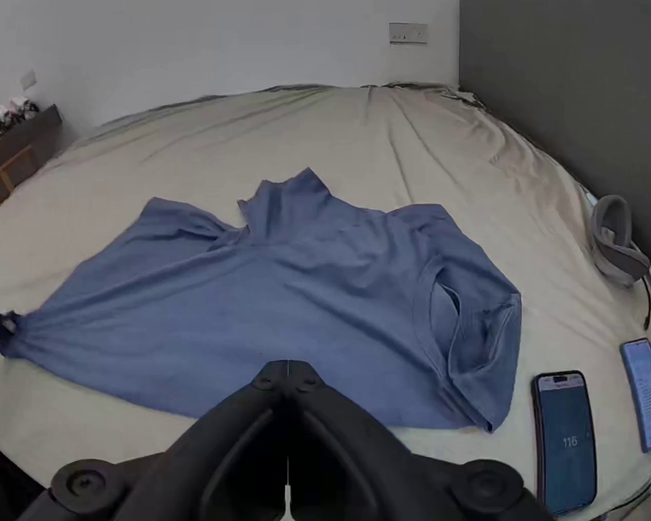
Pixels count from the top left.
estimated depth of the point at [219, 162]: 65.1cm.
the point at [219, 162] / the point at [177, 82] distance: 92.9cm.
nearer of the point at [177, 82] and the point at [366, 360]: The point at [366, 360].
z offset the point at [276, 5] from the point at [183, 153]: 20.8cm.
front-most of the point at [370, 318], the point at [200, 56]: The point at [370, 318].
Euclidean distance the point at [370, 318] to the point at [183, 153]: 69.3cm.
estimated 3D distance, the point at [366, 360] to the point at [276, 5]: 137.1cm.
